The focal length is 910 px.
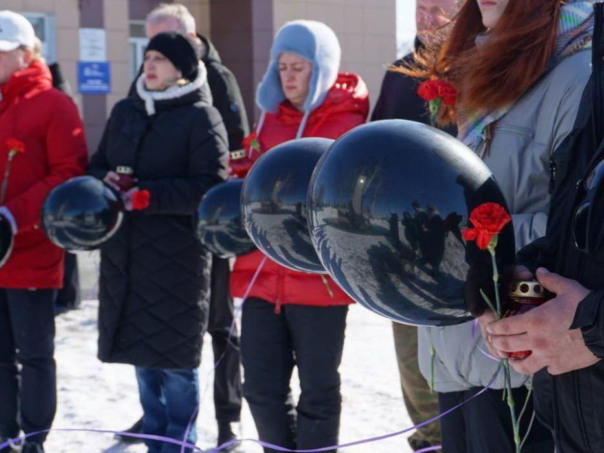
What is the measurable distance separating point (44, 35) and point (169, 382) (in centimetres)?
1246

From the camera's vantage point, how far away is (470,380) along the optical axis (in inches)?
86.6

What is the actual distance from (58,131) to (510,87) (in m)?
2.27

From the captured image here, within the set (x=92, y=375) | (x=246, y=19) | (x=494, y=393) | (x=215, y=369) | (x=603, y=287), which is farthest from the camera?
(x=246, y=19)

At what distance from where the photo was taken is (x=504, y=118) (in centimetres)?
214

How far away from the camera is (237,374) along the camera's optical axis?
13.8 feet

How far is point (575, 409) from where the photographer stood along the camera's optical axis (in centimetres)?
158

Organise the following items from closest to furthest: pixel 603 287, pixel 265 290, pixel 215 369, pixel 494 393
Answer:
pixel 603 287 < pixel 494 393 < pixel 265 290 < pixel 215 369

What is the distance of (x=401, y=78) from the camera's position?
3581 millimetres

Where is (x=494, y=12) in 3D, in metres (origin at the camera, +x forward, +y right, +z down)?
(2.18, 0.46, -0.51)

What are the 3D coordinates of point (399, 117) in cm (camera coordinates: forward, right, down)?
(354, 38, -42)

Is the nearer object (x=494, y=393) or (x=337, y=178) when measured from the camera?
(x=337, y=178)

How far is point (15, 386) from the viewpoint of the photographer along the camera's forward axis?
3845 millimetres

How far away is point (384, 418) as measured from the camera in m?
4.29

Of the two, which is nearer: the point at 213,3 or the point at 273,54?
the point at 273,54

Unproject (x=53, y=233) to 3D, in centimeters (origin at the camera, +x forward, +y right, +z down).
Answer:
(339, -93, 3)

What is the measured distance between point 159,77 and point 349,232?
2.28 m

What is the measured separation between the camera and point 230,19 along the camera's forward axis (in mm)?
16185

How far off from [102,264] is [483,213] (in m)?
2.45

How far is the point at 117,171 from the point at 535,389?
2.32 metres

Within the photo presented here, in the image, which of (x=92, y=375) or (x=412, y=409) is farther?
(x=92, y=375)

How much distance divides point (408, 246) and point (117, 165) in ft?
7.71

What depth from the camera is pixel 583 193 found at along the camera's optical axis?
1.57 meters
